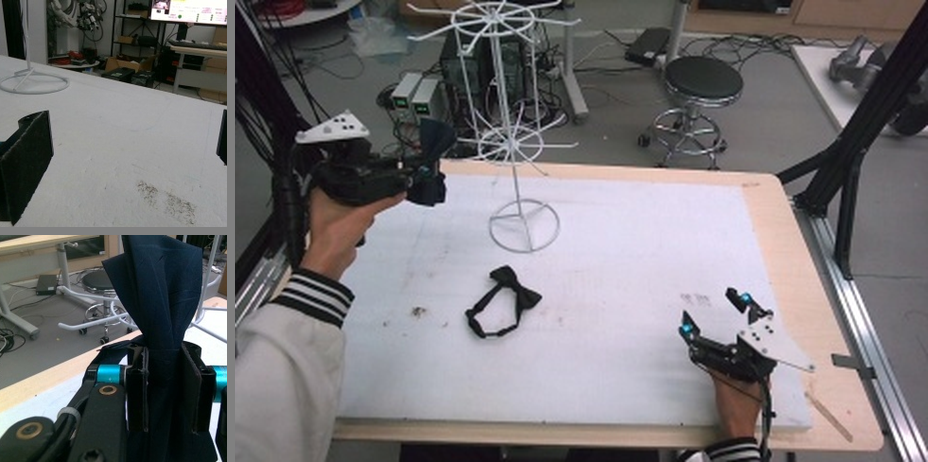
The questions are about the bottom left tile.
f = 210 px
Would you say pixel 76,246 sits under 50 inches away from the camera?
Nope
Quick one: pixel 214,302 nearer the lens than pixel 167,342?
Nope
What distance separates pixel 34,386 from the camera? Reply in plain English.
Somewhere near 16.5 inches.
